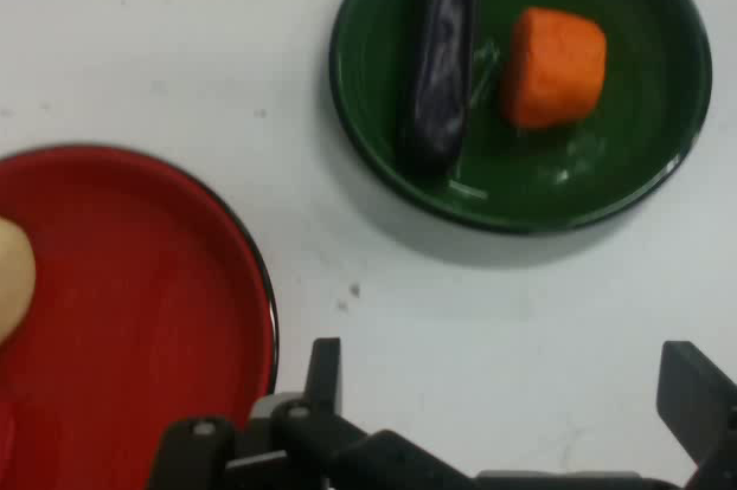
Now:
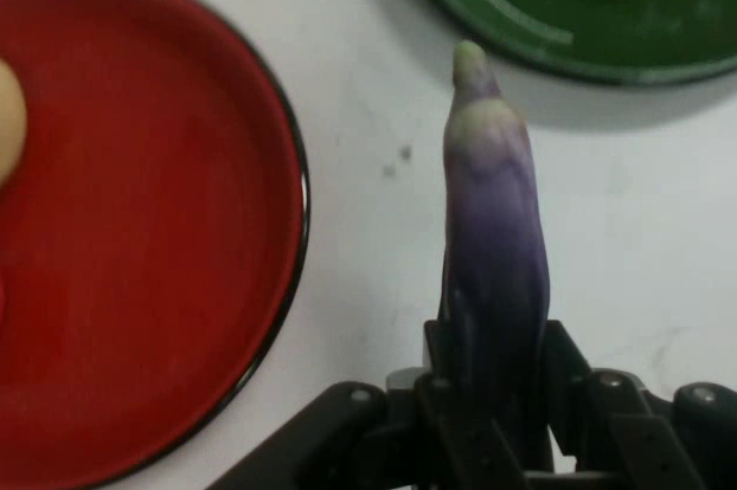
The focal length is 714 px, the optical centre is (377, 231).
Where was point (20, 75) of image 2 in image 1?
[29, 236]
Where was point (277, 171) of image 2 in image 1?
[250, 309]
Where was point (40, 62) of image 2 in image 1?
[47, 224]
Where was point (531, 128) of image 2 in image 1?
[454, 267]
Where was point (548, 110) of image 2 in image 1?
[468, 251]
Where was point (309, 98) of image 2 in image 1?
[275, 246]
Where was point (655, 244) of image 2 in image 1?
[559, 357]
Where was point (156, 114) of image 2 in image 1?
[147, 264]
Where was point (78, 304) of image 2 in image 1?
[78, 432]
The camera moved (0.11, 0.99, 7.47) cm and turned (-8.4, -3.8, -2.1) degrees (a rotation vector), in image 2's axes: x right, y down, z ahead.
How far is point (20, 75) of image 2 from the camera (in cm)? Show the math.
Match in image 1: (29, 236)
Lens distortion: small
With the camera's turn undone = (29, 236) rotated by (8.4, 3.8, 2.1) degrees = (84, 120)
Parallax in x = 84 − 20 = 64 px
Pixels from centre = 84 − 377 = -293 px
Depth = (focal length × move right − pixels from centre × move ahead) ÷ parallax = (714 × 0.11 − (-293) × 7.47) ÷ 64 = (78.54 − (-2188.71)) ÷ 64 = 2267.25 ÷ 64 = 35.4 cm
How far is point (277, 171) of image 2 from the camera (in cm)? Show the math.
Match in image 1: (250, 309)
Lens distortion: small
With the camera's turn undone = (250, 309) rotated by (8.4, 3.8, 2.1) degrees = (298, 200)
Parallax in y = 200 − 171 = 29 px
Pixels from centre = 200 − 231 = -31 px
Depth = (focal length × move down − pixels from centre × move ahead) ÷ parallax = (714 × 0.99 − (-31) × 7.47) ÷ 29 = (706.86 − (-231.57)) ÷ 29 = 938.43 ÷ 29 = 32.4 cm
